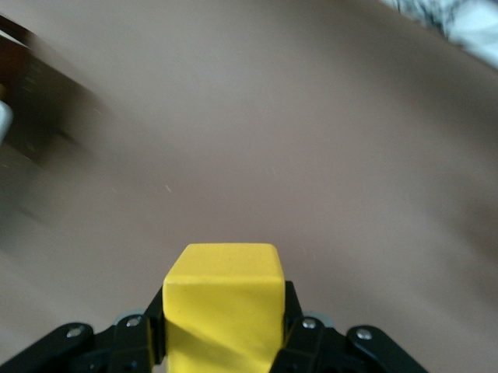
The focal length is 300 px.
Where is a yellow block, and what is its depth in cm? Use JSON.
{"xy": [223, 289], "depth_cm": 12.4}
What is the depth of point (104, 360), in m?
0.088
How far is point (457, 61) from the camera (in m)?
0.486
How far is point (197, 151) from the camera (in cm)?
53.7
